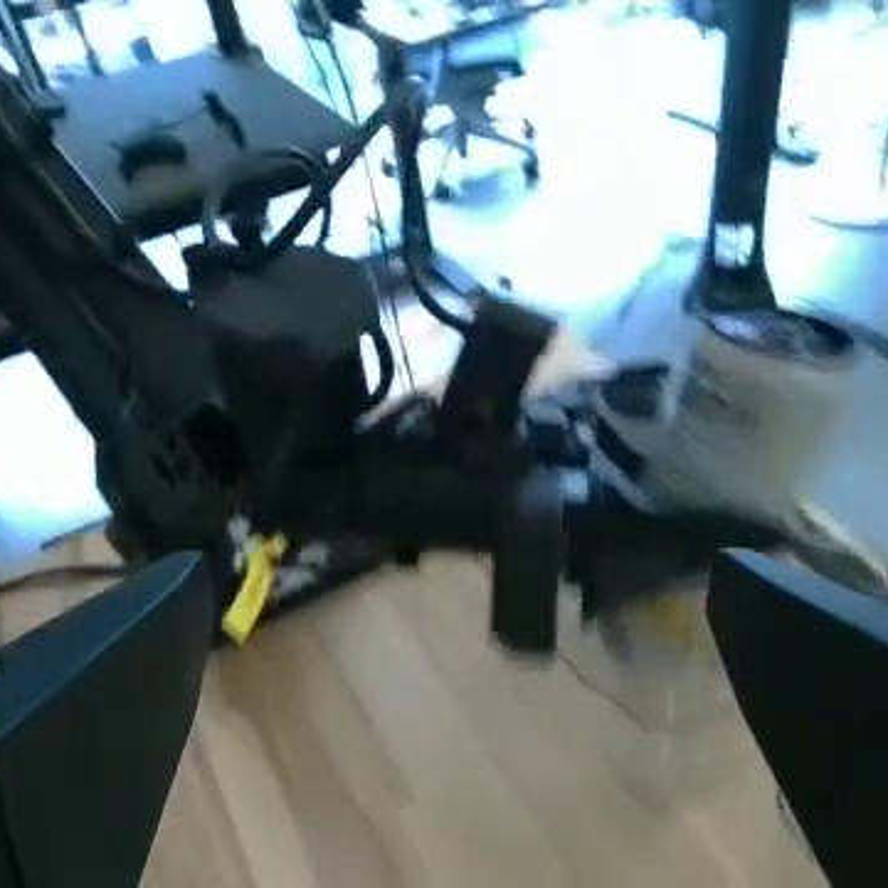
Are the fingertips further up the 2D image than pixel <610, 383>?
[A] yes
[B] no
[B] no
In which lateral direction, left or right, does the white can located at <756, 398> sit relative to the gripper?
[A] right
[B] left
[A] right
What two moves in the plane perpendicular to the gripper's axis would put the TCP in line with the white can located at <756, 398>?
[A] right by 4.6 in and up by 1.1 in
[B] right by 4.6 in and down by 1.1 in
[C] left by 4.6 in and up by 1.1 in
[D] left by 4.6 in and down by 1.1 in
[B] right by 4.6 in and down by 1.1 in
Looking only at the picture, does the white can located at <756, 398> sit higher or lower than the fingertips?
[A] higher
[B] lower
[A] higher
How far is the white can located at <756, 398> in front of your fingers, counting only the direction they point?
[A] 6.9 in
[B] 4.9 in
[A] 6.9 in
